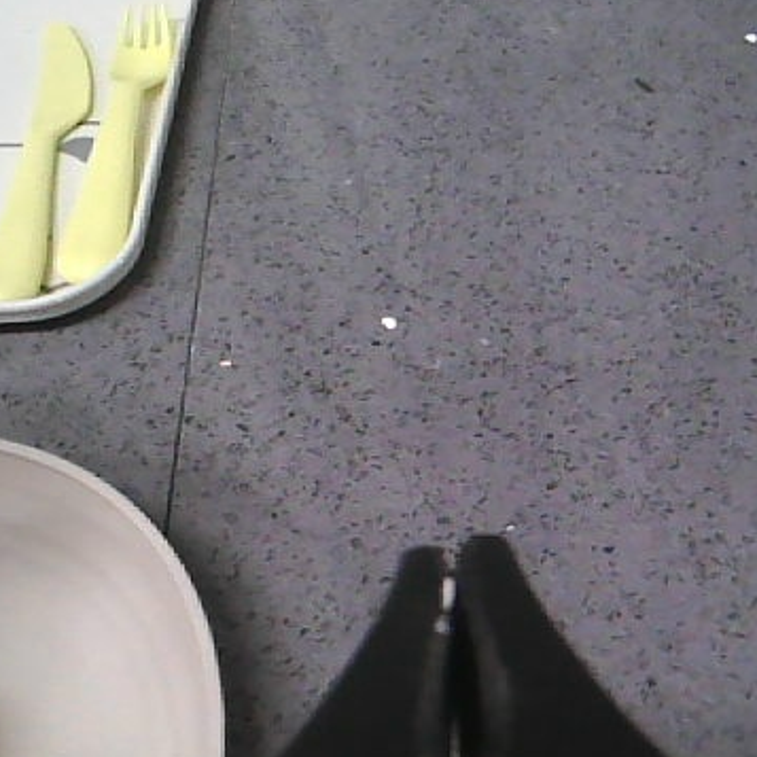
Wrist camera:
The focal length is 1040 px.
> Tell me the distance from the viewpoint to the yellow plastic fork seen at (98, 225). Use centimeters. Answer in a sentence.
From the viewpoint of this photo, the yellow plastic fork seen at (98, 225) is 36.3 cm away.
